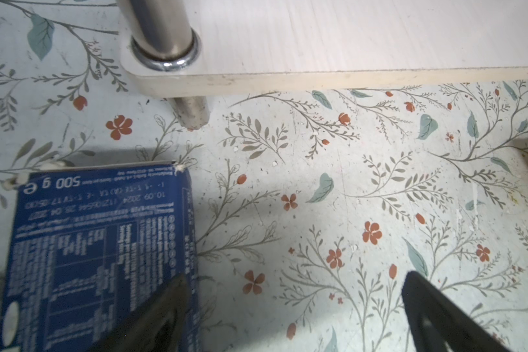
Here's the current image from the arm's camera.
How far ahead of your fingertips is the narrow blue box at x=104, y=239, counting only the way the gripper faces in inches? Answer in JSON.
=> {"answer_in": 0.5}
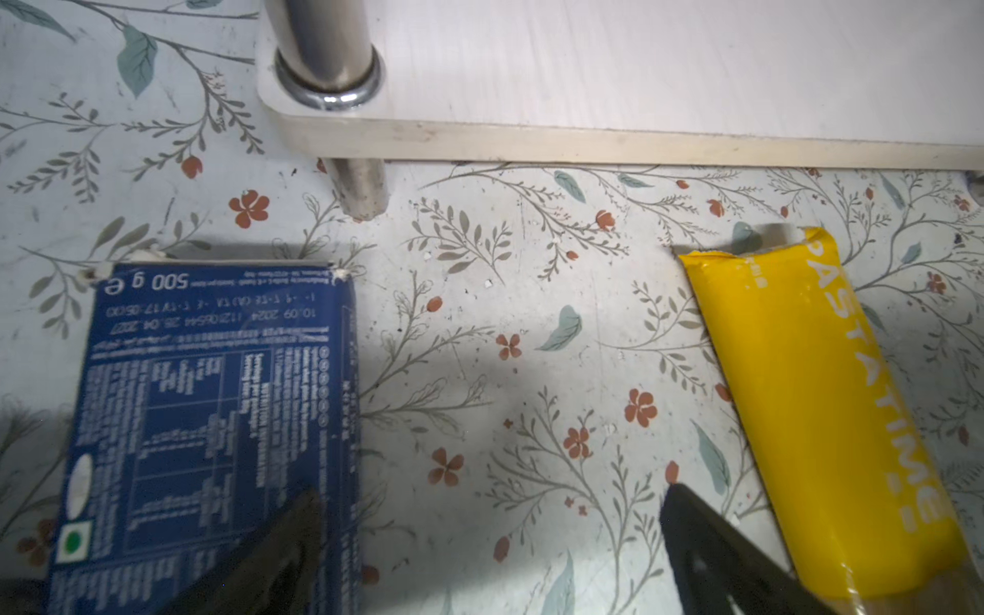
How far ahead of your fingertips is the narrow blue box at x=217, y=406, counting only the way the gripper faces in inches? Answer in JSON.
=> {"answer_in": 0.6}
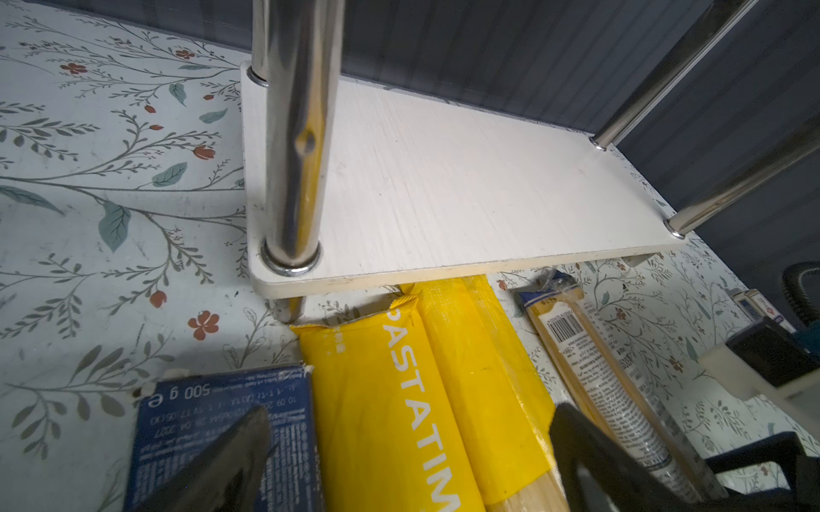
How far ahead of your fingertips is the yellow bag at x=502, y=404, counting only the way the gripper faces in inches? Answer in JSON.
=> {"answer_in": 2.6}
